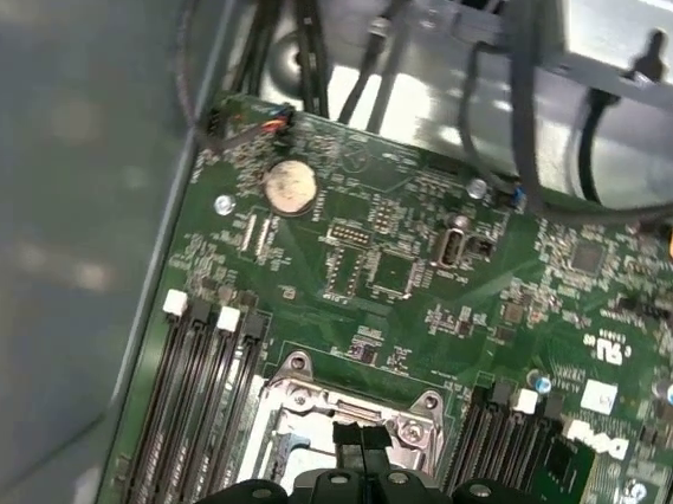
more distant of the surface at (x=129, y=485) / the surface at (x=38, y=36) = the surface at (x=129, y=485)
the surface at (x=129, y=485) ↔ the surface at (x=151, y=381) distance = 4.5 centimetres
depth of the surface at (x=151, y=381) = 18.9 centimetres
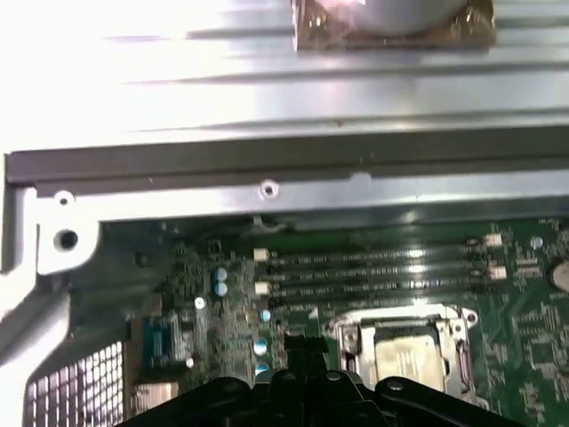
more distant of the surface at (x=172, y=286) / the surface at (x=557, y=190) = the surface at (x=172, y=286)
the surface at (x=557, y=190) ↔ the surface at (x=440, y=282) distance = 15.7 centimetres
depth of the surface at (x=338, y=365) = 22.6 centimetres
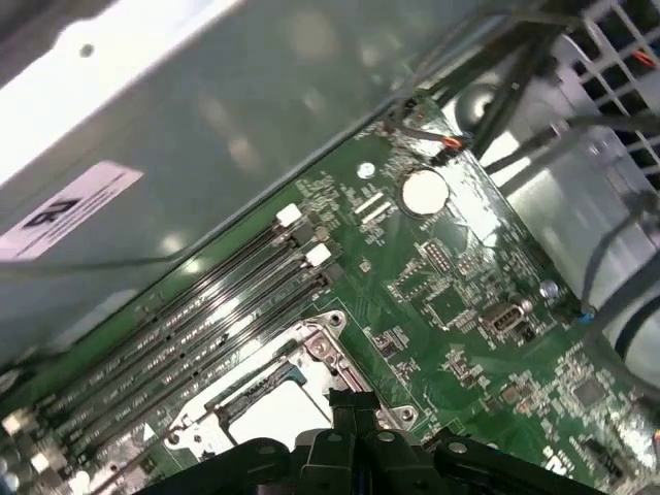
more distant of the surface at (x=291, y=197) / the surface at (x=23, y=258) = the surface at (x=291, y=197)
the surface at (x=558, y=79) ↔ the surface at (x=365, y=405) distance = 18.4 centimetres
depth of the surface at (x=558, y=79) = 20.3 centimetres
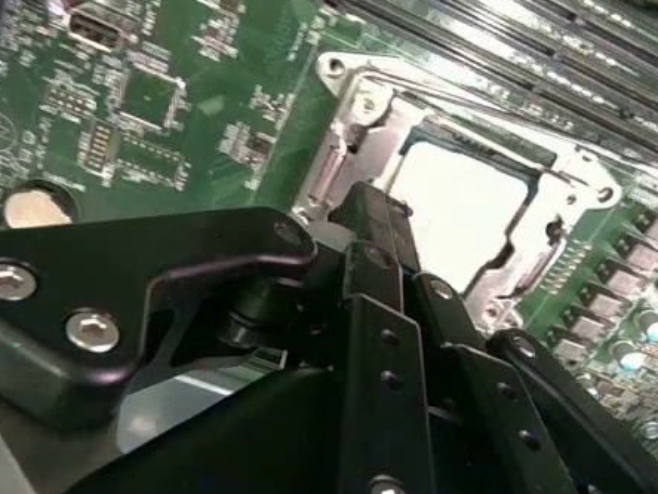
more distant of the surface at (x=504, y=392) / the surface at (x=9, y=337) = the surface at (x=504, y=392)
the surface at (x=489, y=292) ↔ the surface at (x=311, y=341) distance = 10.3 centimetres
depth of the surface at (x=489, y=266) = 19.2 centimetres
